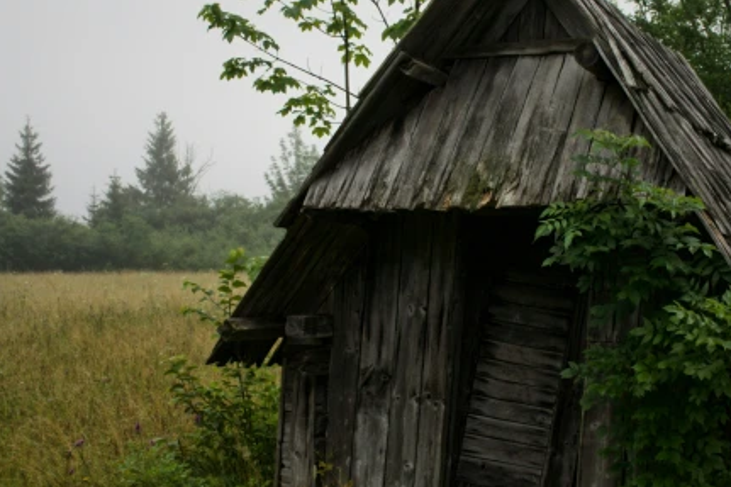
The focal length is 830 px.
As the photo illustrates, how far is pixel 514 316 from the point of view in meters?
5.80

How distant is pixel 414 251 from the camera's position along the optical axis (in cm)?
578

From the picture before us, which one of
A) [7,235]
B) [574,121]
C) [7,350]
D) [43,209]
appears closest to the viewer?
[574,121]

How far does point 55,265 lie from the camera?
38974 mm

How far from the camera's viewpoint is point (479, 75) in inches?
222

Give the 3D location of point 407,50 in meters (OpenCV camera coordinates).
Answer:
(0.29, -1.28, 5.54)

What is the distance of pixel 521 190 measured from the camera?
4915 mm

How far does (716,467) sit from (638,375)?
664mm

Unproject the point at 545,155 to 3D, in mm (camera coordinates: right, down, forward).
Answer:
(1102, -540, 5002)

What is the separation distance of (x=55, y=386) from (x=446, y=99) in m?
5.71

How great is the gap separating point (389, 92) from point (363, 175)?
0.60m

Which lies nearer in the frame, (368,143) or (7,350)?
(368,143)

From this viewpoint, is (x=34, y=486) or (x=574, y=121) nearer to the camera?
(x=574, y=121)

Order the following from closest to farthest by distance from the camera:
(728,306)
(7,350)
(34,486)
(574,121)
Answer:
(728,306) < (574,121) < (34,486) < (7,350)

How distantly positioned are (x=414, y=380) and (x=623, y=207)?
1.97 metres

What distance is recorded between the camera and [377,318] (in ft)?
19.4

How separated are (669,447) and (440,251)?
205cm

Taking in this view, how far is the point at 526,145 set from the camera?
511cm

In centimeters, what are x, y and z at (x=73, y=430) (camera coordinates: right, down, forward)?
(-259, 168, 776)

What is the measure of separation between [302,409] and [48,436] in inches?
102

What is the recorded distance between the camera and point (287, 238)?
5.79 metres

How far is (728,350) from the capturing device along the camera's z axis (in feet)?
13.3

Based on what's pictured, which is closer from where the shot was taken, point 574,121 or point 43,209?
point 574,121
